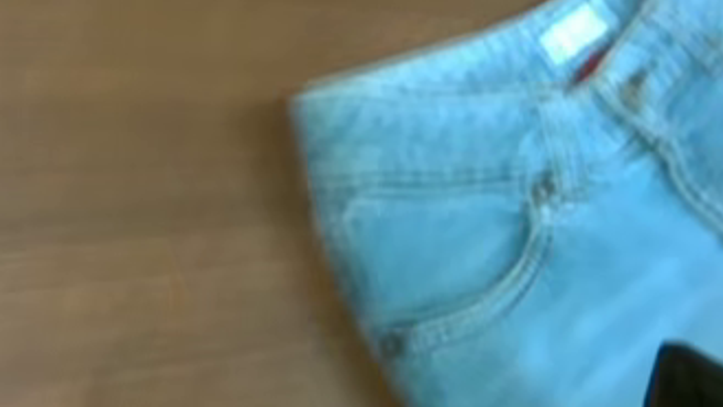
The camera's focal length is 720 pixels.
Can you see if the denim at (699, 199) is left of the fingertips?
no

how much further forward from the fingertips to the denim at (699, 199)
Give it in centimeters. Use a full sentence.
The approach depth from the fingertips to the denim at (699, 199) is about 22.9 centimeters.

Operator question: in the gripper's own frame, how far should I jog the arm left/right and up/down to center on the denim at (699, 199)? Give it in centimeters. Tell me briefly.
Move 19.3 centimeters to the right and 11.4 centimeters down.

